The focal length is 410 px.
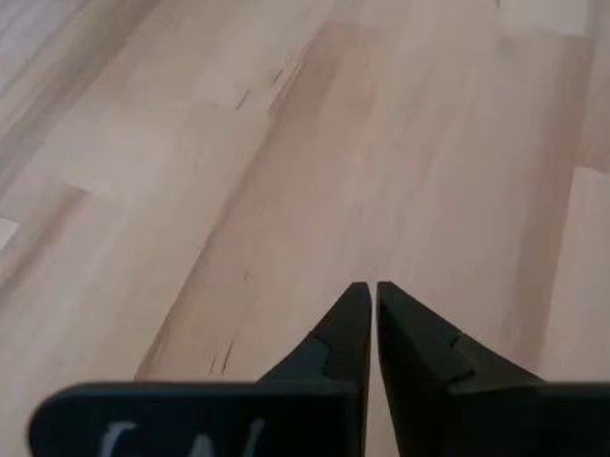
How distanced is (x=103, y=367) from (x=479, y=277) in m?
0.15

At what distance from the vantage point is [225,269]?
176mm

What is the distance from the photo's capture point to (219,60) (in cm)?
23.4

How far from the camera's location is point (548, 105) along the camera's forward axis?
184 mm

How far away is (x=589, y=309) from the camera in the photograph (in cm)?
14.3

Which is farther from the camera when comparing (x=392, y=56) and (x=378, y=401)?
(x=392, y=56)

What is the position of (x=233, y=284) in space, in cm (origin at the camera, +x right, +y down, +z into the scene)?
(-2.9, 2.3, 17.2)

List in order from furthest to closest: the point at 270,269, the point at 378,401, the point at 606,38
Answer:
the point at 606,38 → the point at 270,269 → the point at 378,401

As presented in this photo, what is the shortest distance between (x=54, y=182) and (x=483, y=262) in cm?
20.6

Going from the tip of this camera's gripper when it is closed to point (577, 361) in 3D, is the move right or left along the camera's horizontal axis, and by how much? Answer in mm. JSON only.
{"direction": "right", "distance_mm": 77}

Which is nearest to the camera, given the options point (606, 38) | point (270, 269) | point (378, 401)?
point (378, 401)

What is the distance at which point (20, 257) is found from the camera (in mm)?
197

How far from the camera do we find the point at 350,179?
18.5cm

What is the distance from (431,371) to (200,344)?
0.12 m

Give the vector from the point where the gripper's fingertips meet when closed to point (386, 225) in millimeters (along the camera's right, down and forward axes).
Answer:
(16, -22, 64)

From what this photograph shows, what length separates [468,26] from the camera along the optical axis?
215 mm

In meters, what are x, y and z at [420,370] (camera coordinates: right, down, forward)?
(0.019, 0.024, 0.068)

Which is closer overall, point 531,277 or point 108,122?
point 531,277

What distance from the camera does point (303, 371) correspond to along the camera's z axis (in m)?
0.06

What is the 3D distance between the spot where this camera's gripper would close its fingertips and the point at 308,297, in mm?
59

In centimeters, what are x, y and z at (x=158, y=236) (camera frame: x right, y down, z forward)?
(-6.5, 0.4, 18.9)

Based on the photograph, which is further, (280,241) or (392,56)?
(392,56)

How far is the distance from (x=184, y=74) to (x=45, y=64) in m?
0.09

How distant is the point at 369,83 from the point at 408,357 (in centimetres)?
16.7

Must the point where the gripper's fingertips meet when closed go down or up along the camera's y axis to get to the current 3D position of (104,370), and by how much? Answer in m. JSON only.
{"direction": "down", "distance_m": 0.035}

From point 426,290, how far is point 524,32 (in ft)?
0.50

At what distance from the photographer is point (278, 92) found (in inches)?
8.50
